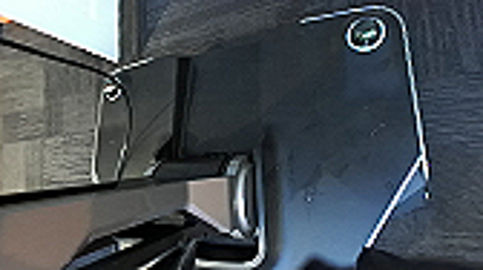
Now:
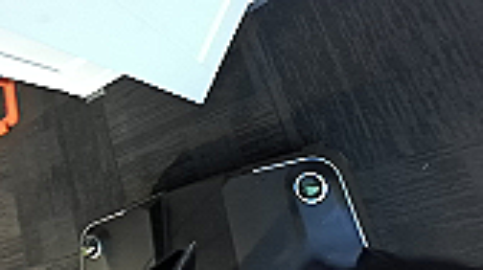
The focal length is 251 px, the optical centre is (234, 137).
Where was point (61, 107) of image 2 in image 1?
out of view
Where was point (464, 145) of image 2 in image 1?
out of view
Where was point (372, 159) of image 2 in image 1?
[426, 71]
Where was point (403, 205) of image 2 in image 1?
[448, 125]
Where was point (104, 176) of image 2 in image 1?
[133, 59]
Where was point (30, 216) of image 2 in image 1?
[55, 90]
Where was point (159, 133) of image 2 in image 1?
[197, 20]
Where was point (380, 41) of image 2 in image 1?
out of view
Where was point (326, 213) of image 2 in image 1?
[376, 65]
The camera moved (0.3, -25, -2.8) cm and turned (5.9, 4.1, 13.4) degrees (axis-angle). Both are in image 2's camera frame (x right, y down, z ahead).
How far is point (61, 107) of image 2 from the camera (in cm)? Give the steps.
In image 1: out of view, so can't triangulate
Depth by eye ≈ 108.7 cm
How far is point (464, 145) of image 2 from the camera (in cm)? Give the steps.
In image 1: out of view, so can't triangulate
Depth by eye ≈ 60.5 cm
